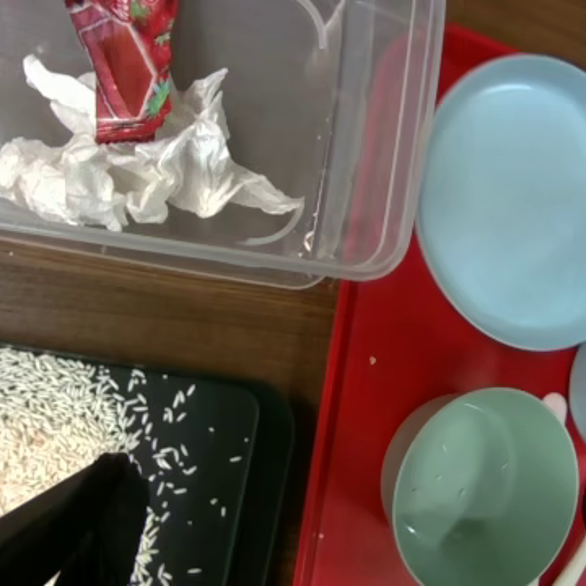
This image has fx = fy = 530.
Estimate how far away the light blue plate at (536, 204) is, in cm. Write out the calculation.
Physical span ~ 18.4 cm
Opposite edges: (517, 347), (558, 61)
Apparent span = sqrt((558 - 517)**2 + (347 - 61)**2) = 289 px
Depth = focal length * physical span / apparent span = 530 * 18.4 / 289 = 33.7 cm
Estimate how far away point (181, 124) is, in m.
0.229
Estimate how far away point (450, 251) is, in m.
0.329
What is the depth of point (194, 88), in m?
0.241
